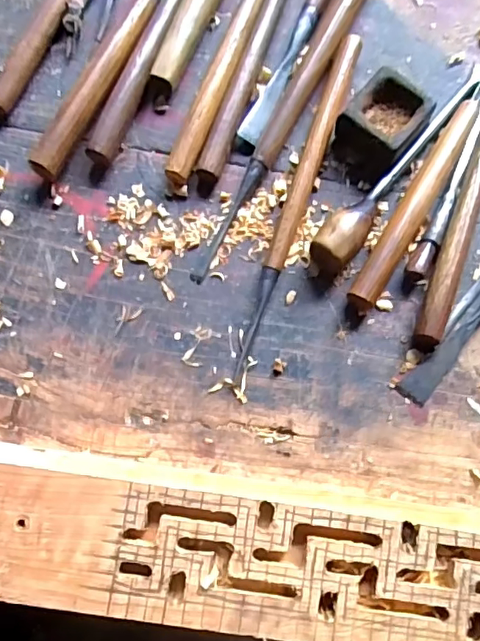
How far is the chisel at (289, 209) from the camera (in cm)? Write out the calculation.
Endpoints: (356, 35), (235, 384)
Actual span: about 23.9 cm
Span in pixels = sqrt((356 - 235)^2 + (384 - 35)^2) = 369 px
Focal length: about 550 px
Distance from the camera = focal length * actual span / span in pixels = 550 * 23.9 / 369 = 35.6 cm
